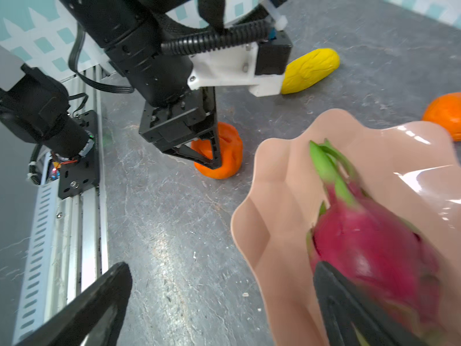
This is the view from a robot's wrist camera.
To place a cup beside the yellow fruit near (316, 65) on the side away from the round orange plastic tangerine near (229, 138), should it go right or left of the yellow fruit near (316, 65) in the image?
right
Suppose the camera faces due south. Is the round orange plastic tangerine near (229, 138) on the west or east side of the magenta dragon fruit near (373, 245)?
east
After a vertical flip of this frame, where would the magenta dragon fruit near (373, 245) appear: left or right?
right
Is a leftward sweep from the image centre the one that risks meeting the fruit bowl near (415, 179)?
no
